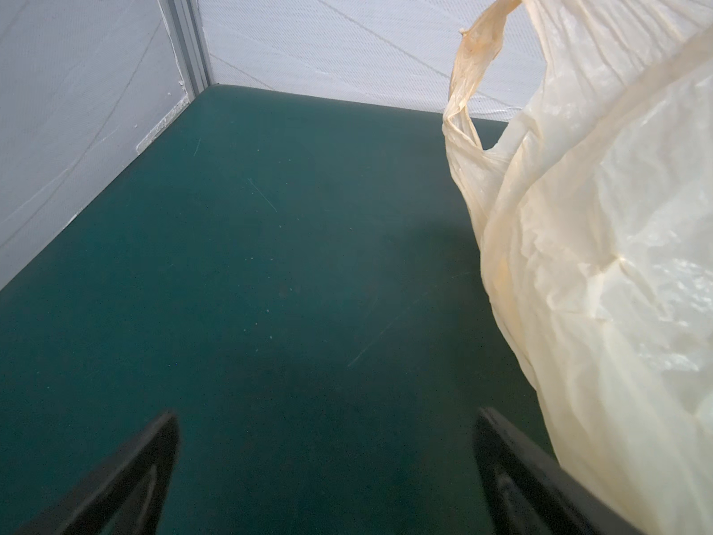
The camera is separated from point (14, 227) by 8.0 inches.
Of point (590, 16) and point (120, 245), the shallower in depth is point (590, 16).
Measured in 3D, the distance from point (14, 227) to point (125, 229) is 3.1 inches.
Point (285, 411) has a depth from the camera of 6.2 inches.
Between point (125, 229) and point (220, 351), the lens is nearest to point (220, 351).
